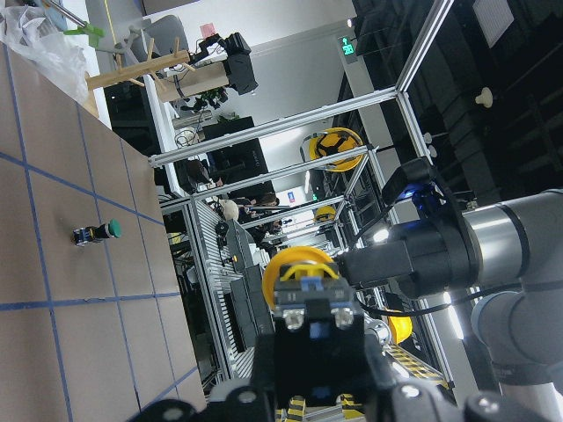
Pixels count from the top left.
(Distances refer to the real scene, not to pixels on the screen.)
* **the spot at pixel column 159, row 230 ↔ the spot at pixel column 218, row 45 distance:** 121.4 centimeters.
* **the spot at pixel column 14, row 236 compared to the spot at pixel column 218, row 45, nearer:** The spot at pixel column 14, row 236.
* **3D distance between the spot at pixel column 494, row 213 and the spot at pixel column 14, row 236:** 64.7 centimeters.
* **measured depth of the spot at pixel column 132, row 163:** 123.1 centimeters.
